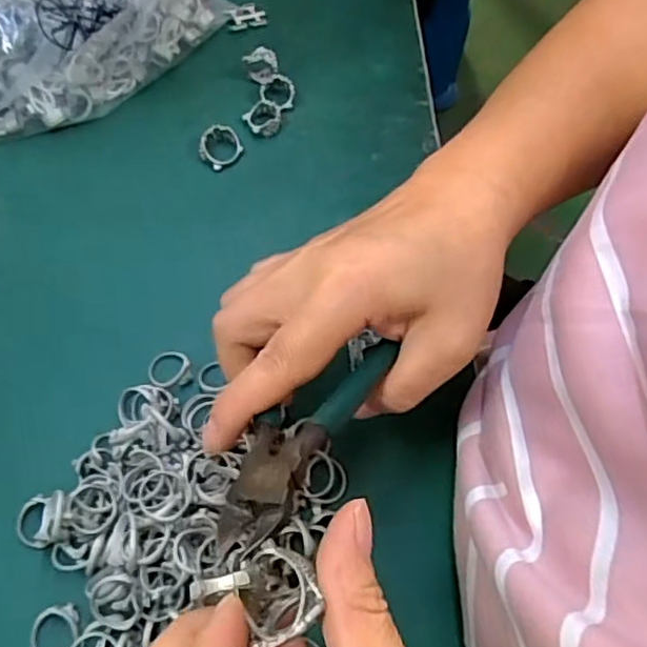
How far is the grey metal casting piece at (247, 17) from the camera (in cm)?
47.0
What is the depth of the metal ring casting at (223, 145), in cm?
40.7
